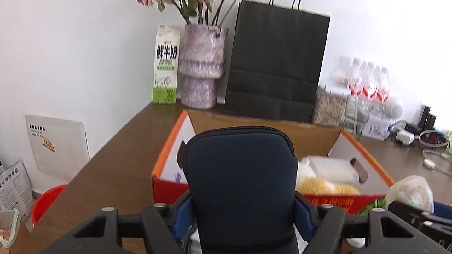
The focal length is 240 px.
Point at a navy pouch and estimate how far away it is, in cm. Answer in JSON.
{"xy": [241, 190], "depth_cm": 11.8}
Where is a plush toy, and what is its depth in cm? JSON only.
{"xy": [328, 187], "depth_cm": 29.1}
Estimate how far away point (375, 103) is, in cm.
72.6
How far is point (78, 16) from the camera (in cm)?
63.2
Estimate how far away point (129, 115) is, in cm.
79.7
